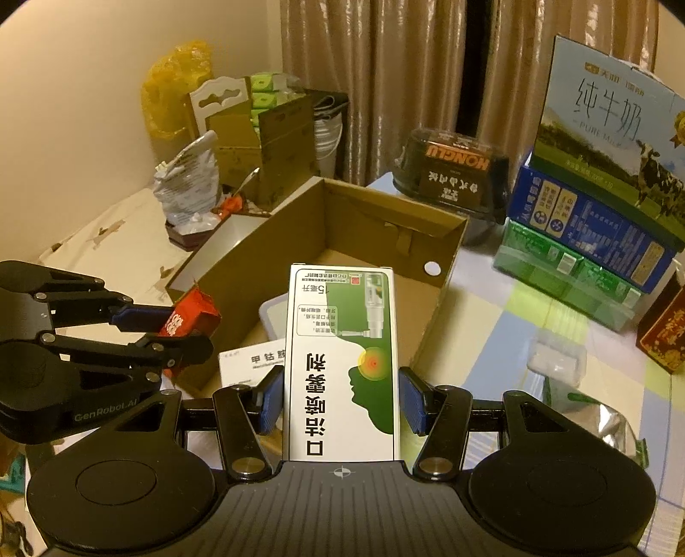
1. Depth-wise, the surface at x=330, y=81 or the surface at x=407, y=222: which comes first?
surface at x=407, y=222
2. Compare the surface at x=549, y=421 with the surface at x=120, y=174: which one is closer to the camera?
surface at x=549, y=421
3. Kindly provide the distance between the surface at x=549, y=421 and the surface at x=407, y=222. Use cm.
36.7
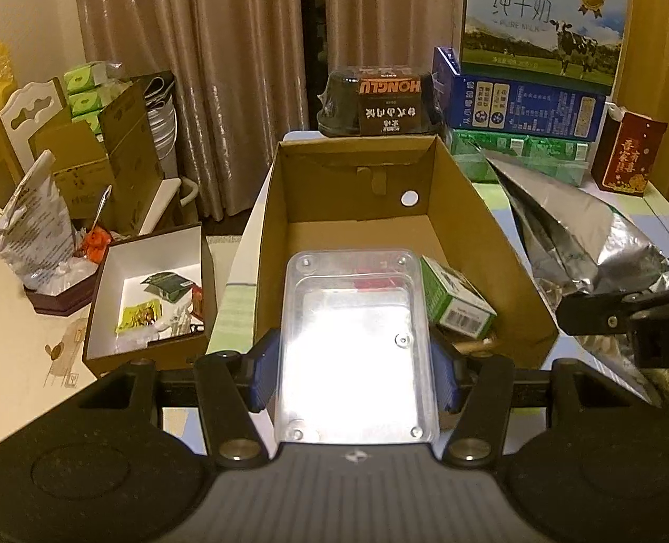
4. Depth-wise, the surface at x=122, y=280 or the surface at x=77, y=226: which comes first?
surface at x=122, y=280
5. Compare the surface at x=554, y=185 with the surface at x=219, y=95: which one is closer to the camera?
surface at x=554, y=185
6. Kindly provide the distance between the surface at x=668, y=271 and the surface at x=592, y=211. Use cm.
5.0
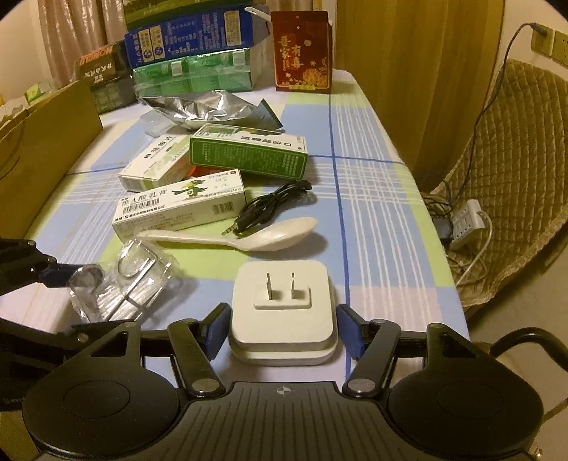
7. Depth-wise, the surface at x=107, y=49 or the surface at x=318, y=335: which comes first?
surface at x=318, y=335
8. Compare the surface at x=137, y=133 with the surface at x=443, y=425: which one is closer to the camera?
surface at x=443, y=425
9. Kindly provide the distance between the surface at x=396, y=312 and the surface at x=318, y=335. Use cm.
8.0
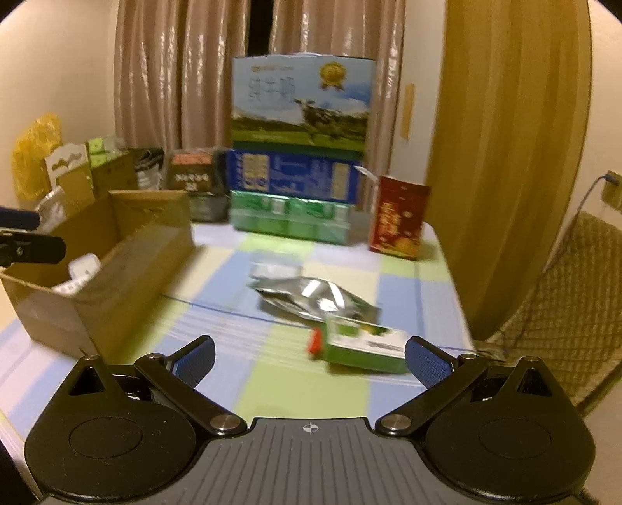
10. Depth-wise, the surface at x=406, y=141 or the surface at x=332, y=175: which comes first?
surface at x=332, y=175
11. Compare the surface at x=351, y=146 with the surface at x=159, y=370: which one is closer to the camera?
surface at x=159, y=370
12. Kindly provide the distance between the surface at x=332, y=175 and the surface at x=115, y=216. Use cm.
48.7
